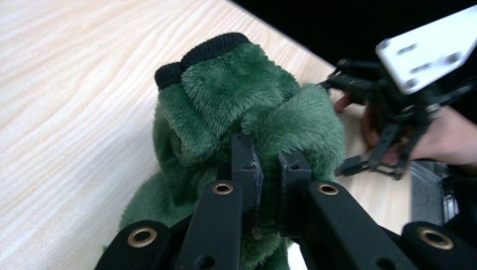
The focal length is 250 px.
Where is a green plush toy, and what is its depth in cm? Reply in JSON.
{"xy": [228, 93], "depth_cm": 11.5}
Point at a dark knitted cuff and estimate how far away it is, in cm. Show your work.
Location: (219, 45)
Edge pixels: (209, 39), (217, 57)
Apparent size = √((217 − 209)² + (57 − 39)²) = 20 px
Physical size ≈ 1.0 cm
Depth = focal length × physical size / apparent size = 250 × 1.0 / 20 = 12.5 cm
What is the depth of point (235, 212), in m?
0.062
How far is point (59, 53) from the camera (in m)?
0.239
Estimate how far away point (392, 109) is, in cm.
23.9
